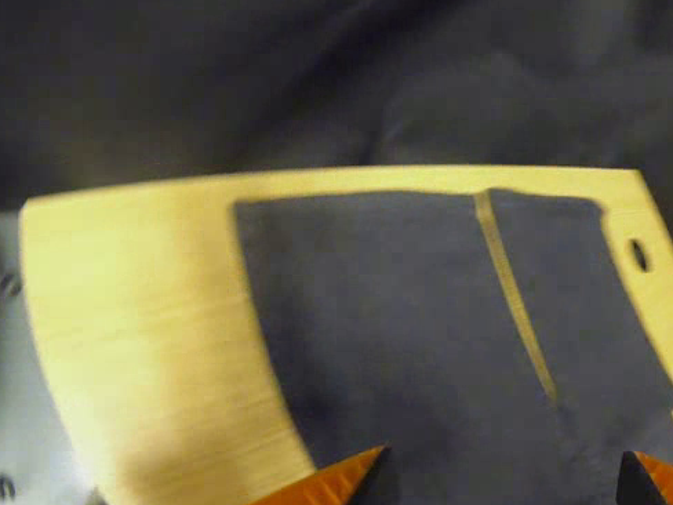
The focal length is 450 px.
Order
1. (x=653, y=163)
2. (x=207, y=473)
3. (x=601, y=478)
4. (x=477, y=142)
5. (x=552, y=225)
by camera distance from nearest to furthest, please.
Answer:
(x=207, y=473) < (x=601, y=478) < (x=552, y=225) < (x=653, y=163) < (x=477, y=142)

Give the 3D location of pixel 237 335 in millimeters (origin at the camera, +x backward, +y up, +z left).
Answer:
(-255, -53, 61)

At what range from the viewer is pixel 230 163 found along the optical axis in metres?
0.852

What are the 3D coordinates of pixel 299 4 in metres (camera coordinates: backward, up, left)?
(-0.535, 0.384, 0.089)

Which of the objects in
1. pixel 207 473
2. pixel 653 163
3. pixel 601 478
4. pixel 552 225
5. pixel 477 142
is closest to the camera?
pixel 207 473

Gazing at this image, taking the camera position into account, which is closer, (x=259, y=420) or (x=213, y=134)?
(x=259, y=420)

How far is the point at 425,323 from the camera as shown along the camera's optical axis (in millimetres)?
302

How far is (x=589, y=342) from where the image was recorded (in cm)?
35.7

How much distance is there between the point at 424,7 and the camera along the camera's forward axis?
1.972 ft

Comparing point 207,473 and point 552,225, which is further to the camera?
point 552,225

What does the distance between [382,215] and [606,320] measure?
266 mm

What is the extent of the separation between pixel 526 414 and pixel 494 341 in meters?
0.071

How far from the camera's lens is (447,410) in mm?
274

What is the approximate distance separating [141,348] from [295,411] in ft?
0.324

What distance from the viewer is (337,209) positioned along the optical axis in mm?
320

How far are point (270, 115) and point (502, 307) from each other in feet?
1.947

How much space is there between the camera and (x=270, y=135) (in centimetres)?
81.2

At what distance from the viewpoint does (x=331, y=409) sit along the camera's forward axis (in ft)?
0.822

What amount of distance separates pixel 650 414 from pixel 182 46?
2.557 ft

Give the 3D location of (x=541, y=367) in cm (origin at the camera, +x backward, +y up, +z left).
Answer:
(-32.1, -10.9, -16.3)

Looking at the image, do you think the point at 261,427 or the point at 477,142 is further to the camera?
the point at 477,142

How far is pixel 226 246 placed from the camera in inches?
10.95

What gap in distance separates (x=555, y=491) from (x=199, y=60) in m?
0.712
